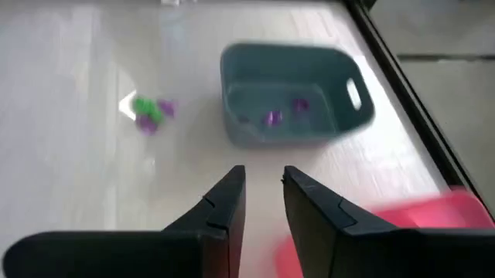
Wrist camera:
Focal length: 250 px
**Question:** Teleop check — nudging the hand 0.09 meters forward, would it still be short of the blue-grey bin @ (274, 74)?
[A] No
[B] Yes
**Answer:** B

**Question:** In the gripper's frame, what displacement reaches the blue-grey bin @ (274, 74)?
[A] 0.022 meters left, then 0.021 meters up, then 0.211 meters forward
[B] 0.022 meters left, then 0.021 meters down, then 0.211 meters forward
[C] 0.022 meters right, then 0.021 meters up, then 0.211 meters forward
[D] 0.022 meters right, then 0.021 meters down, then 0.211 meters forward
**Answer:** C

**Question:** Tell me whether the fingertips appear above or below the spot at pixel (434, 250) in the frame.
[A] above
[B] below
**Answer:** A

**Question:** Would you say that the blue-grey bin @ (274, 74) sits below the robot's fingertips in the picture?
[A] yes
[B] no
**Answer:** B

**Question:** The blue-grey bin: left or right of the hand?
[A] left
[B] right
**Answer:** B

